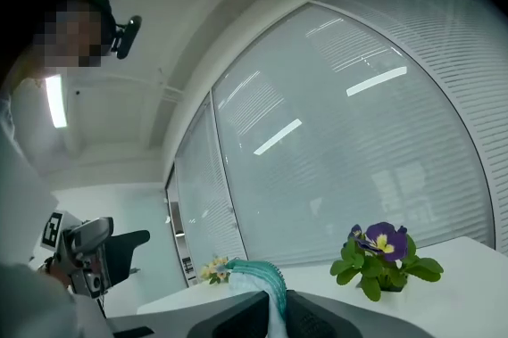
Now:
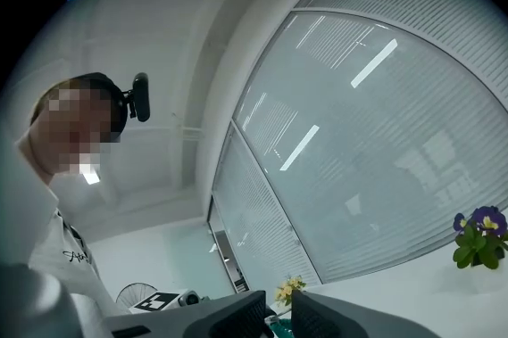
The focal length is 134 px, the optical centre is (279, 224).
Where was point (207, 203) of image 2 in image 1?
[168, 170]
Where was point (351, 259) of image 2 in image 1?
[277, 252]
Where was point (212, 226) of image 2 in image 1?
[169, 195]
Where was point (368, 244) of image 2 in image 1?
[293, 240]
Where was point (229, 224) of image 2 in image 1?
[183, 196]
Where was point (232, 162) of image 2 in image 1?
[199, 134]
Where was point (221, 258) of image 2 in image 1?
[173, 231]
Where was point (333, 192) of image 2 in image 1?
[273, 183]
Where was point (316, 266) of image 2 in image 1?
[248, 252]
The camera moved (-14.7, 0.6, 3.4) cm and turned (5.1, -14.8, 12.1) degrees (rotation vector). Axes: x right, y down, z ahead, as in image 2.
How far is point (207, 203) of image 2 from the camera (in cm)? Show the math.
In image 1: (168, 170)
Lens distortion: too large to triangulate
Depth by eye ≈ 209.0 cm
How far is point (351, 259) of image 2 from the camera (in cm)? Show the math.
In image 1: (277, 252)
Lens distortion: too large to triangulate
Depth by eye ≈ 57.1 cm
